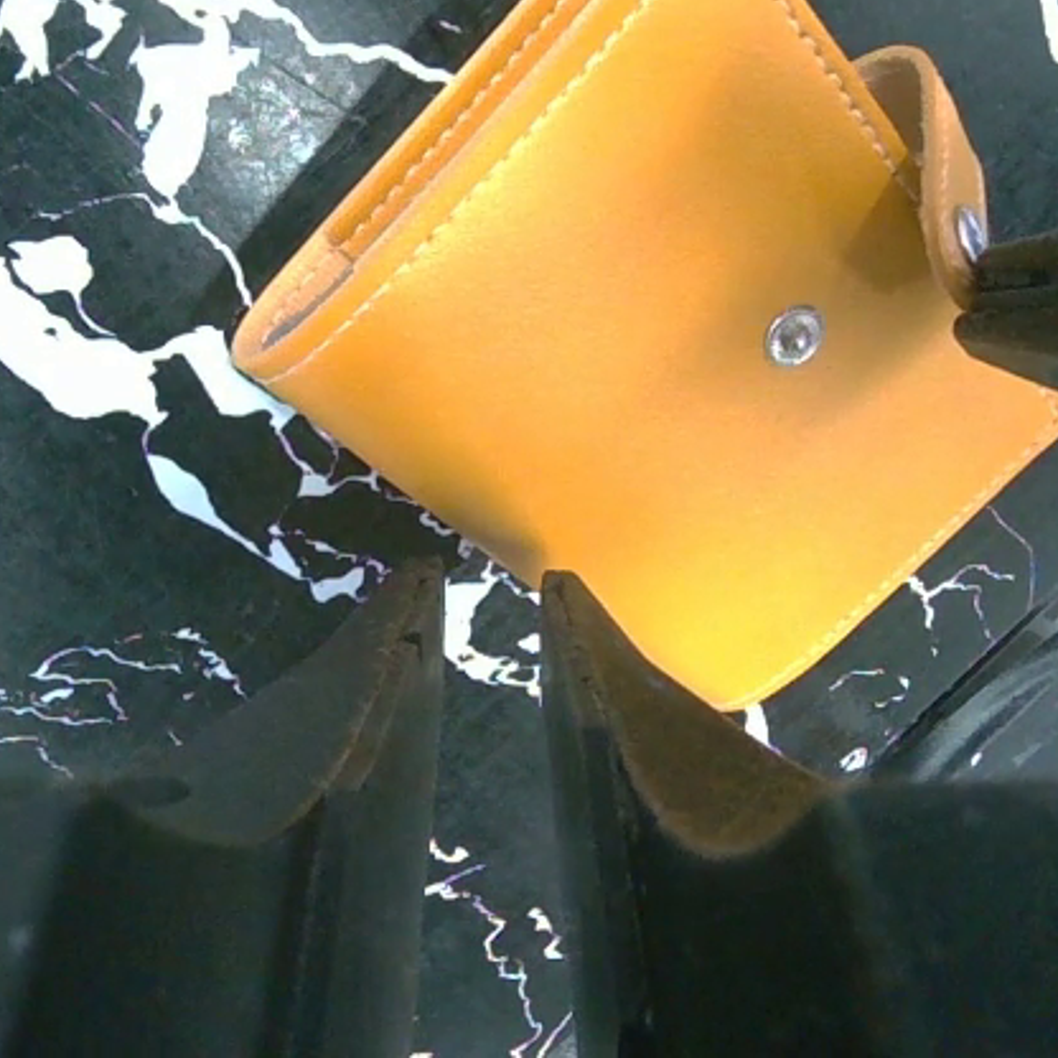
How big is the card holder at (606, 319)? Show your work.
Physical size ≈ 8.2 cm
Edge pixels: (494, 555), (925, 60)
Size in pixels = √((925 − 494)² + (555 − 60)²) = 656 px
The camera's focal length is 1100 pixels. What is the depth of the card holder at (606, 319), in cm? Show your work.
Distance = focal length × physical size ÷ size in pixels = 1100 × 8.2 ÷ 656 = 13.8 cm
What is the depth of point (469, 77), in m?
0.131
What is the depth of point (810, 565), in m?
0.164
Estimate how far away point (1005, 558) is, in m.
0.223
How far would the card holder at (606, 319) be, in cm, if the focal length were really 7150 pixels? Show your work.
Distance = focal length × physical size ÷ size in pixels = 7150 × 8.2 ÷ 656 = 89.4 cm
